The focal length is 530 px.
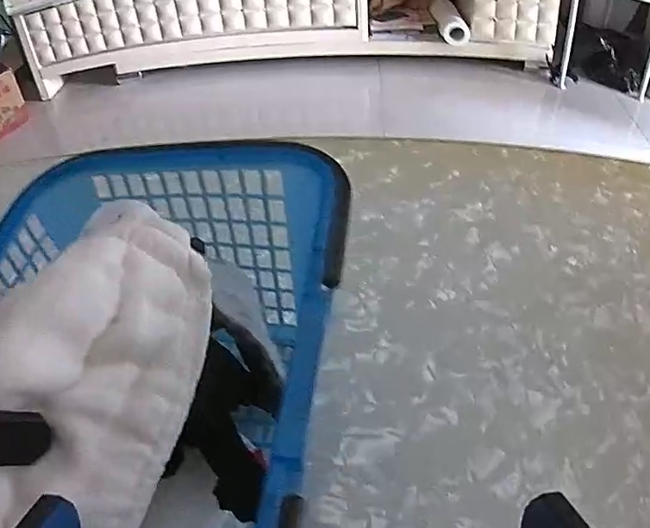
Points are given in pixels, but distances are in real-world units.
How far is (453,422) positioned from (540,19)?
1525 millimetres

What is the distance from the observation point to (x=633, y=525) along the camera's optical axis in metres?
0.240

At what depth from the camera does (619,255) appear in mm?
391

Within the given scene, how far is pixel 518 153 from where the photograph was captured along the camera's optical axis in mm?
488

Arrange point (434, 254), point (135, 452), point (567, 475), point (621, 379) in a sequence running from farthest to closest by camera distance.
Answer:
point (434, 254) > point (621, 379) > point (567, 475) > point (135, 452)

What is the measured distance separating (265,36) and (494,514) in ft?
4.969

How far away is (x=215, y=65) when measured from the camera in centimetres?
160.2

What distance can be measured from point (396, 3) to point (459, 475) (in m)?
1.619

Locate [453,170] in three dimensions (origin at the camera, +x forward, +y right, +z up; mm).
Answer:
(470, 117, 87)

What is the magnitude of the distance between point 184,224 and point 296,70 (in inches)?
53.56

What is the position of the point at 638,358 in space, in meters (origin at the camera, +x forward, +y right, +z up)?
(0.320, 0.222, -0.058)

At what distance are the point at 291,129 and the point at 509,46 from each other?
0.764 meters

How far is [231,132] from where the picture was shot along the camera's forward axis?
1316mm

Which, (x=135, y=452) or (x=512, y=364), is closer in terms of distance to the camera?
(x=135, y=452)

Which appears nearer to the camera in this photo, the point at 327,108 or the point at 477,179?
the point at 477,179

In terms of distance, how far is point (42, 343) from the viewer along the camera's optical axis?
143 millimetres

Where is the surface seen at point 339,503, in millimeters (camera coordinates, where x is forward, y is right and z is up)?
(264, 9, -129)

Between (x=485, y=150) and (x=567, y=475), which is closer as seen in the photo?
(x=567, y=475)

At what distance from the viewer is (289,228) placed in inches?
11.62

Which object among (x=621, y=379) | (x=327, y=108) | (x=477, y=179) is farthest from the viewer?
(x=327, y=108)

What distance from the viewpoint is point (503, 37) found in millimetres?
1470

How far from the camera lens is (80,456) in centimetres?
14.3

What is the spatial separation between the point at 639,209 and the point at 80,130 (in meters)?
1.435
